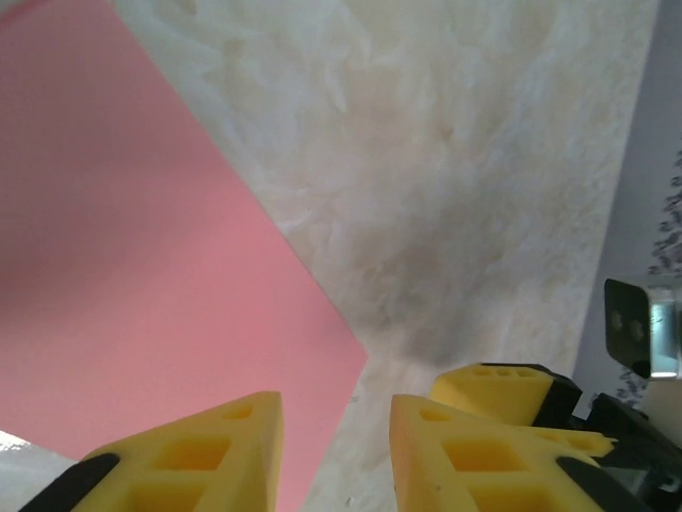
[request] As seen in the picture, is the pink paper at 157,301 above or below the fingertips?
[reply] above
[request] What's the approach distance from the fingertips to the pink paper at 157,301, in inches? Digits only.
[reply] 1.9
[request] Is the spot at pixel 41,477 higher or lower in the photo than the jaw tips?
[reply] lower
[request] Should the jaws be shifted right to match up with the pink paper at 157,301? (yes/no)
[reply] no
